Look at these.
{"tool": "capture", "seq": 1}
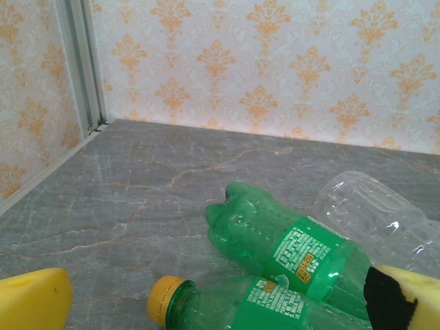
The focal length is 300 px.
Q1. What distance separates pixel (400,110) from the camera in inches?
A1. 18.1 inches.

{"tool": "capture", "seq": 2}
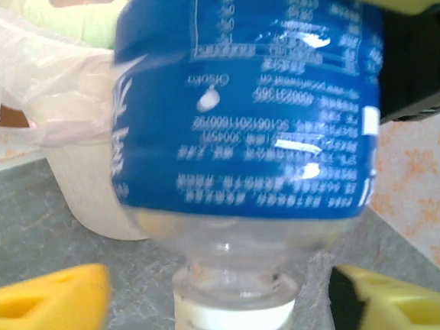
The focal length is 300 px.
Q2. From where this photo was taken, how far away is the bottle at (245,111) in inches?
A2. 2.8 inches.

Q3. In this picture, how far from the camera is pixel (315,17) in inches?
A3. 2.9 inches.

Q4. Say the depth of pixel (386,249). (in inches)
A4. 20.3 inches.

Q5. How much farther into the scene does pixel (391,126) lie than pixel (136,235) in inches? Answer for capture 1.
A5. 8.0 inches.

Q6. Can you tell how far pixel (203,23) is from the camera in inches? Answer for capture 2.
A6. 2.9 inches.

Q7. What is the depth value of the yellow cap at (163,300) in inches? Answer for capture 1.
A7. 6.9 inches.

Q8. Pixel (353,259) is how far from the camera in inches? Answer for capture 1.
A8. 7.4 inches.

